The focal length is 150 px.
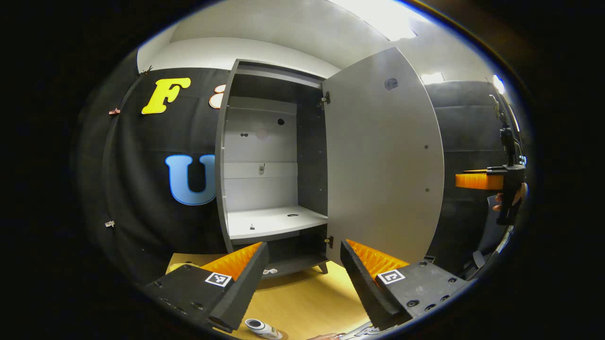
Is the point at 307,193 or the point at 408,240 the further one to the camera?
the point at 307,193

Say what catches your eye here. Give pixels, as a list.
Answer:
- worktop (302,302)

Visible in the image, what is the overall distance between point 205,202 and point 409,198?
0.878 metres

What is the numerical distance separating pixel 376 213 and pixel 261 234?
1.077 ft

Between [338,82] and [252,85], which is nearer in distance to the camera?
[338,82]

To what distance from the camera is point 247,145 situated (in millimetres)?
661

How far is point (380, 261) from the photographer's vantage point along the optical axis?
8.8 centimetres

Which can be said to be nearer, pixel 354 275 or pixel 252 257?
pixel 354 275

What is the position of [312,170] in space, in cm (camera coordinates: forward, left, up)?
(64.0, -4.6, 0.7)

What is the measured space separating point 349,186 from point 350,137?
16.6cm

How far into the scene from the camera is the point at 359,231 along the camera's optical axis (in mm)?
393

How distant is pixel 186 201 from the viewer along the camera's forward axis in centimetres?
63.0

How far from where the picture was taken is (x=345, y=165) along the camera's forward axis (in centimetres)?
44.7

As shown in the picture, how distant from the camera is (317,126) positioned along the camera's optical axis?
58.6 centimetres

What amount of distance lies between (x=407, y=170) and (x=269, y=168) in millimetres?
578

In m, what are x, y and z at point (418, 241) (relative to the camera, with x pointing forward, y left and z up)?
(0.227, -0.258, -0.175)

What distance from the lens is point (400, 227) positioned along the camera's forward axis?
10.95 inches

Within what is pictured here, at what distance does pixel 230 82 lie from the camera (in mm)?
343
